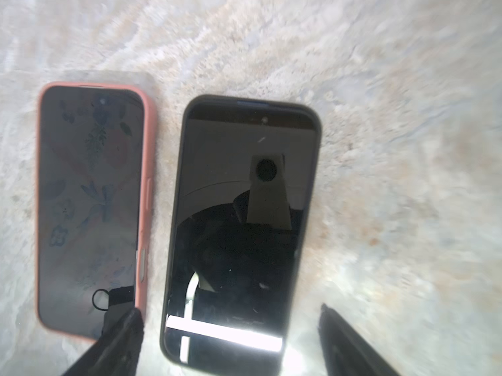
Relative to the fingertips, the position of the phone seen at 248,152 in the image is higher.
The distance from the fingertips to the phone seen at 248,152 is 3.0 inches.
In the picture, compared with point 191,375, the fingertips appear higher.
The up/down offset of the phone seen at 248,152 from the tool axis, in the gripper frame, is 2.1 inches up.
